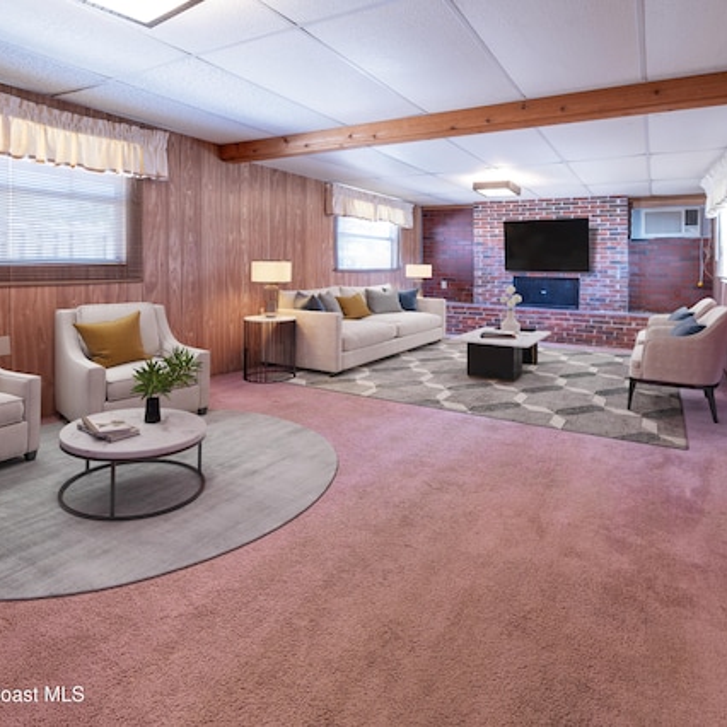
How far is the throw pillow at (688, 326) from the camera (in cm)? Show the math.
Endpoints: (672, 333), (704, 324)
Physical span ~ 26.5 cm
Span in the image = sqrt((704 - 672)**2 + (333 - 324)**2) = 33 px
Focal length ~ 570 px
Depth = focal length * physical span / span in the image = 570 * 26.5 / 33 = 457.7 cm
